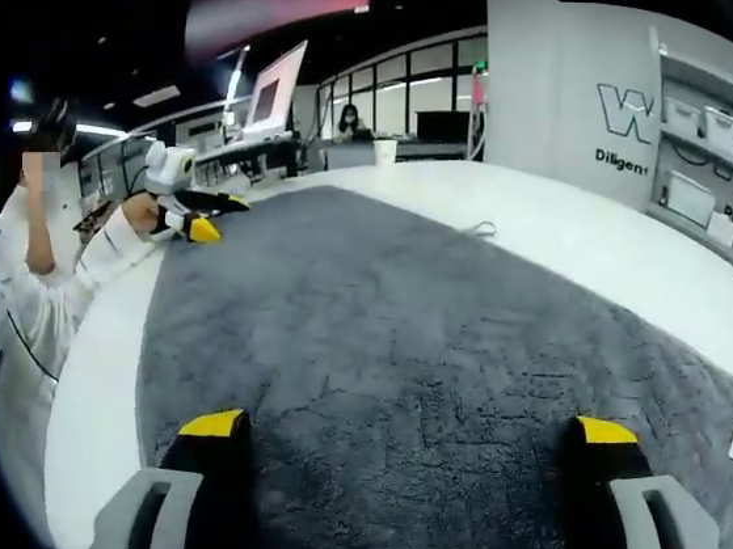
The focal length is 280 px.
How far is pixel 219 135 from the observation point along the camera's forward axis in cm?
538.0

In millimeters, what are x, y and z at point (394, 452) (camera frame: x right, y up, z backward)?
(9, -72, -96)

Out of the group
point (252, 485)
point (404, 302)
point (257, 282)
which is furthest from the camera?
point (257, 282)

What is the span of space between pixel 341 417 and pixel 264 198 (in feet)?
1.69

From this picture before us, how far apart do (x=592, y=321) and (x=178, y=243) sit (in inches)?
19.72

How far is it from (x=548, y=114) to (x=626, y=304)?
261.5 centimetres

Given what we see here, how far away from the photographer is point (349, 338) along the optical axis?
0.525ft

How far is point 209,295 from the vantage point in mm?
215

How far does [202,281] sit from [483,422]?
260mm

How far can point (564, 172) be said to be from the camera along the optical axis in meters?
1.91

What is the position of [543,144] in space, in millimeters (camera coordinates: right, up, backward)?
(1564, 1236, -1970)

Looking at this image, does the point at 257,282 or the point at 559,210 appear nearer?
the point at 257,282

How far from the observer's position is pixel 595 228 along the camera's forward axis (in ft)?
1.09

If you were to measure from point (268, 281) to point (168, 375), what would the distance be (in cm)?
11.6

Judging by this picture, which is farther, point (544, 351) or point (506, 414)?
point (544, 351)

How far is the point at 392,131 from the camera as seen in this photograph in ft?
14.71

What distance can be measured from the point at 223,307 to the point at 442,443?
0.18m

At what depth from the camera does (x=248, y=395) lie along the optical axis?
0.410 feet

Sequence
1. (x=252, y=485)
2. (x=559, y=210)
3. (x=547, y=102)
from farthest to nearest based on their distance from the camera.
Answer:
1. (x=547, y=102)
2. (x=559, y=210)
3. (x=252, y=485)

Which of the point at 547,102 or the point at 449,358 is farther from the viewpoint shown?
the point at 547,102

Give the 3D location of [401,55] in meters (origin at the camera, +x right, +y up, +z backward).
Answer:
(0.453, 3.748, -3.630)

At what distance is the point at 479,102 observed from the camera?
2.13m

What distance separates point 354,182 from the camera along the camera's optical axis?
1.949 feet
